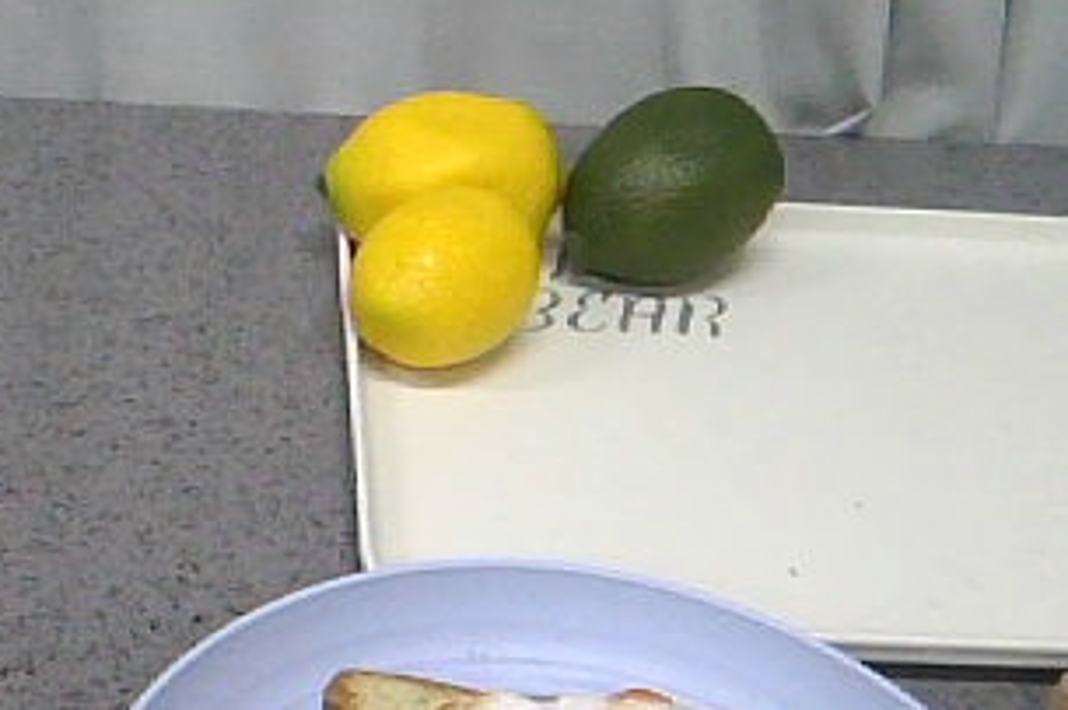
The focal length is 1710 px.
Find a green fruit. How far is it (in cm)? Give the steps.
Location: (677, 180)
Edge pixels: (569, 187), (782, 187)
Size in pixels = 782 - 569 = 213 px
Physical size ≈ 7.6 cm
Distance = focal length * physical size / size in pixels = 1710 * 7.6 / 213 = 61.0 cm
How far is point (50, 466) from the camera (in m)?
0.537
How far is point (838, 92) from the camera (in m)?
0.763
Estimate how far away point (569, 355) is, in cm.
60.7
